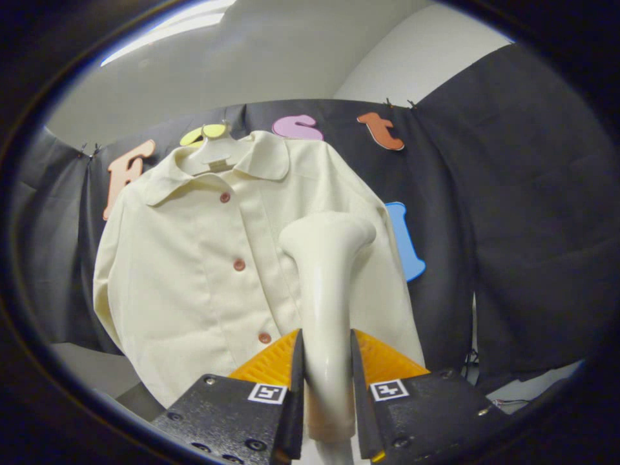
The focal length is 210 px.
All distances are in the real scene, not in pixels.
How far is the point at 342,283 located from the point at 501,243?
85.0cm

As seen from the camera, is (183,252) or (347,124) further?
(347,124)

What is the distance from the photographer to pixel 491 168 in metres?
0.612

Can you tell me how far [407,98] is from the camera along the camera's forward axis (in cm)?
108.6

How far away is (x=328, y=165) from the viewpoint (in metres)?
0.326

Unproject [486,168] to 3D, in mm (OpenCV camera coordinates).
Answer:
(750, -333, 636)

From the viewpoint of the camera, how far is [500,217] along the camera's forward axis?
1.938ft

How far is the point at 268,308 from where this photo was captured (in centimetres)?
21.7

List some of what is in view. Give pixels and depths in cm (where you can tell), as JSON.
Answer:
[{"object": "hanger", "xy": [214, 155]}, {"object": "steamer", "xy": [324, 283], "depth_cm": 13.8}, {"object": "dark cloth wall", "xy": [524, 226]}]

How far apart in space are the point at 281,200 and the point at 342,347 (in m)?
0.224

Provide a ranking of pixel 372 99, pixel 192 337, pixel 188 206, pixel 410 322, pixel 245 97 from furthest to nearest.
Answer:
pixel 245 97, pixel 372 99, pixel 188 206, pixel 410 322, pixel 192 337

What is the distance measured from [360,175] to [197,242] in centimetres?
65.2

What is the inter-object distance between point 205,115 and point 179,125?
130mm

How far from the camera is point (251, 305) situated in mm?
215

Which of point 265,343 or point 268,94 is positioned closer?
point 265,343

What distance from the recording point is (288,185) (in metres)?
0.295

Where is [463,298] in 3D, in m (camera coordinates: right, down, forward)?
(0.587, 0.290, 0.619)

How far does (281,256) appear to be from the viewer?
251 millimetres
